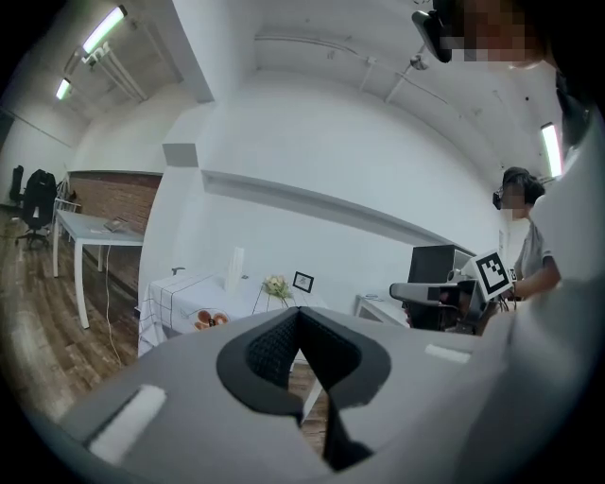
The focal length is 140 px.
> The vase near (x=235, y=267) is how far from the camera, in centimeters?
60.3 centimeters
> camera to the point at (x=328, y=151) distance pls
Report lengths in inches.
42.9 inches
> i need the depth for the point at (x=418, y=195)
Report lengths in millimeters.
1141 millimeters
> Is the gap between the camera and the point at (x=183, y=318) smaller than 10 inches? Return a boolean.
false
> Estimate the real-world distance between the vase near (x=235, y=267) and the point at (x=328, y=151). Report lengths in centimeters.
113.3 centimeters
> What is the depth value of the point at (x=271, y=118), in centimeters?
107.1 centimeters
